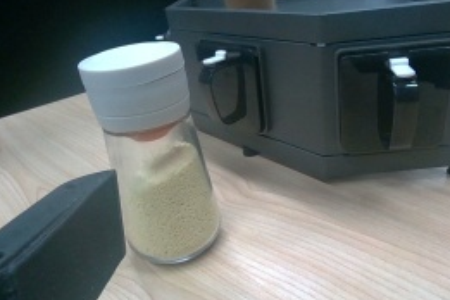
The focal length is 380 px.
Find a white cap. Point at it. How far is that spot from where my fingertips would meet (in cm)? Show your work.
Where the fingertips would meet: pixel (297, 185), depth ≈ 11.2 cm
White cap: pixel (133, 75), depth ≈ 19.9 cm
Ahead = object depth - fingertip depth = 19.9 - 11.2 = 8.7 cm
Right of the fingertips ≈ -8.0 cm
Down from the fingertips ≈ -5.3 cm
Distance = √(ahead² + right² + down²) = √(8.7² + (-8.0)² + (-5.3)²) = 13.0 cm
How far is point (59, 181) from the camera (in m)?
0.393
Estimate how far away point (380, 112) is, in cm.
29.1
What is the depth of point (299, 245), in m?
0.274
